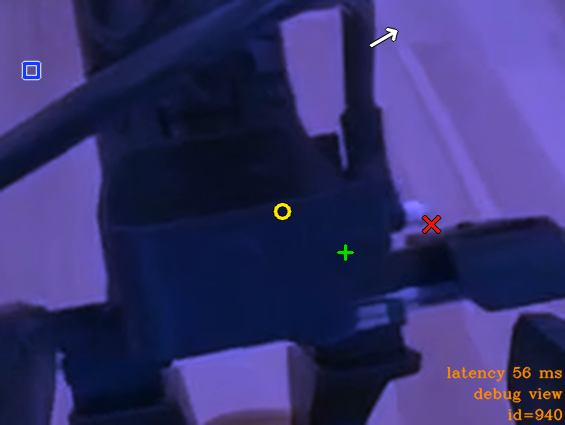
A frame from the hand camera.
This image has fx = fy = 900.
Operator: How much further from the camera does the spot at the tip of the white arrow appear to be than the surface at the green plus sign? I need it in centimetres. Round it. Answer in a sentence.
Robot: The distance from the camera to the spot at the tip of the white arrow minus the distance to the surface at the green plus sign comes out to 41cm.
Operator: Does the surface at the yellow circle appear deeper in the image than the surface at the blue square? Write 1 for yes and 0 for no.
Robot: 0
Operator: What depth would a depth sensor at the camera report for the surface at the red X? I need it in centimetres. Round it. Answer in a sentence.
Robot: From the viewpoint of this photo, the surface at the red X is 48cm away.
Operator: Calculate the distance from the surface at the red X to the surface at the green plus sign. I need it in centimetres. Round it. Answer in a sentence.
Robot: The surface at the red X and the surface at the green plus sign sit about 30cm from each other.
